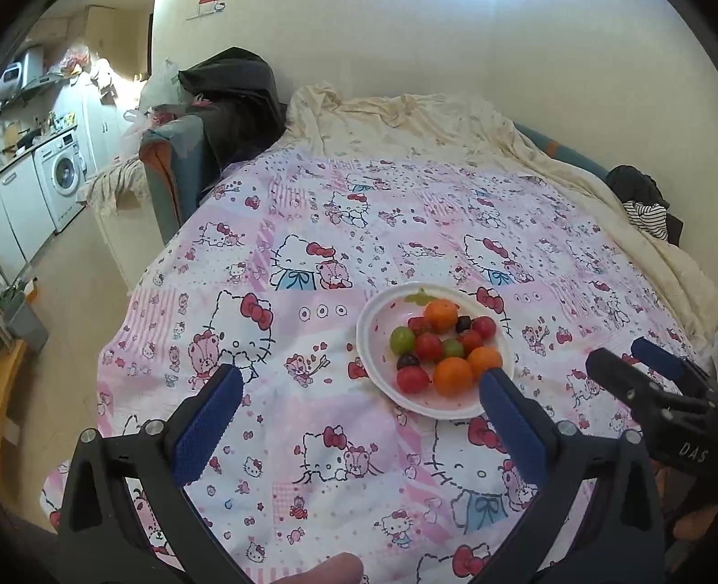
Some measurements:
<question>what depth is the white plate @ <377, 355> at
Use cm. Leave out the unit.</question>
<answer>31.2</answer>
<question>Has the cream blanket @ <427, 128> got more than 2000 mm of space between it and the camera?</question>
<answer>No</answer>
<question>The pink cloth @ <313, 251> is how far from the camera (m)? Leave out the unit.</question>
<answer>0.430</answer>
